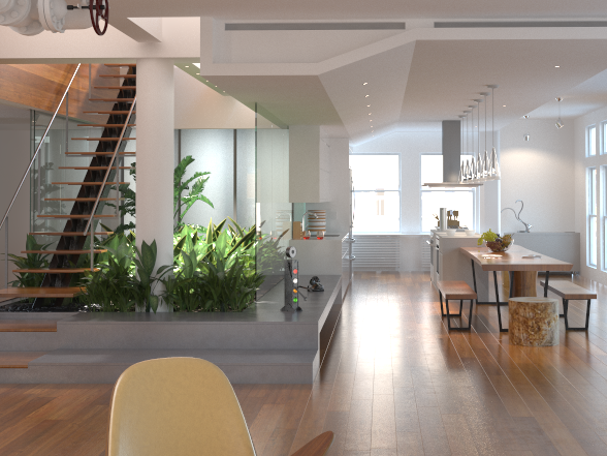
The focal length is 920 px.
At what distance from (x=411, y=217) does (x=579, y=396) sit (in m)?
10.5

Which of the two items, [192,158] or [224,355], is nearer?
[224,355]

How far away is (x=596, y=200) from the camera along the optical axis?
1422 centimetres

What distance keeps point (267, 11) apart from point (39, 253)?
3909 millimetres

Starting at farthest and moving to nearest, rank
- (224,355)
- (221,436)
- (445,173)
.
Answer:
(445,173), (224,355), (221,436)

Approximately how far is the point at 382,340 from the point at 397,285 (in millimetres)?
5285

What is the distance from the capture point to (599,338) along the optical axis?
866 cm

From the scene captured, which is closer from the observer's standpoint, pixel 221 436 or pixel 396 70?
pixel 221 436

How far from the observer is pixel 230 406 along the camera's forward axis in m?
3.58

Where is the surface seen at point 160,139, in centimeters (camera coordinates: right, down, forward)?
(-124, -78, 806)

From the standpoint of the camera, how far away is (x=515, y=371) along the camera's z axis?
7101mm

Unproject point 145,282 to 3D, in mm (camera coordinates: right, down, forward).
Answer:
(-1347, 462, 7968)

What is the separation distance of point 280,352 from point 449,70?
3.07 m

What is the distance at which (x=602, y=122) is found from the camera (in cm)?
1392

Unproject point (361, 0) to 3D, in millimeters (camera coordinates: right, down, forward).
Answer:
(398, -1557, 6190)

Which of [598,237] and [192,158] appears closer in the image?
[192,158]

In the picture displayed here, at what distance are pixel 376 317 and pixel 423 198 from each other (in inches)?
264

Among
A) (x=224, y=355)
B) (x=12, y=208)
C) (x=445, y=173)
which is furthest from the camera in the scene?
(x=445, y=173)

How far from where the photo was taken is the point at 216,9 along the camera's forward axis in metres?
6.56

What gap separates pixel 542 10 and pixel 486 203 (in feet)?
33.2

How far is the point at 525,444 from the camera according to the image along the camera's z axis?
5051mm

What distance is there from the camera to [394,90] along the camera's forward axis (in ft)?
31.5

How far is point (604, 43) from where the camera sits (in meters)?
6.80
